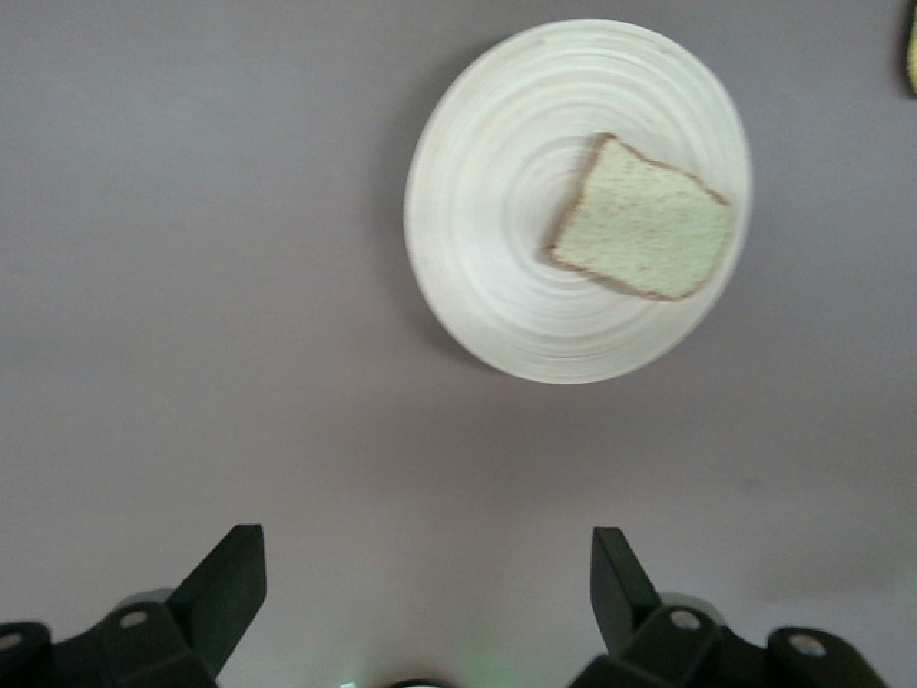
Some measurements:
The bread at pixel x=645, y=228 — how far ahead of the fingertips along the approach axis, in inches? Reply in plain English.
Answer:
Counting only the direction the gripper points, the bread at pixel x=645, y=228 is ahead of the jaw tips by 13.4 inches.
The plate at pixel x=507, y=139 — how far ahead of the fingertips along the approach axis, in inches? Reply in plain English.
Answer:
Counting only the direction the gripper points, the plate at pixel x=507, y=139 is ahead of the jaw tips by 12.7 inches.
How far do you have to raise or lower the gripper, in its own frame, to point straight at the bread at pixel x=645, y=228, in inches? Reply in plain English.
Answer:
For the arm to point straight at the bread at pixel x=645, y=228, its up/down shift in the end effector's frame is 5.5 inches up.
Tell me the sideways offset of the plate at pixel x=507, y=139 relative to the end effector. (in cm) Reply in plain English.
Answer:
The lateral move that lines the hand up with the plate at pixel x=507, y=139 is 4.7 centimetres to the right.
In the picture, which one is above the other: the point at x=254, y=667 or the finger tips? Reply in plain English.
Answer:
In the picture, the finger tips are above the point at x=254, y=667.
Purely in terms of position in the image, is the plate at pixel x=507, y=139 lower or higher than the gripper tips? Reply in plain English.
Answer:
In the image, the plate at pixel x=507, y=139 appears higher than the gripper tips.
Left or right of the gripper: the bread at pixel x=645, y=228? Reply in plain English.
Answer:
Relative to the gripper, the bread at pixel x=645, y=228 is on the right.
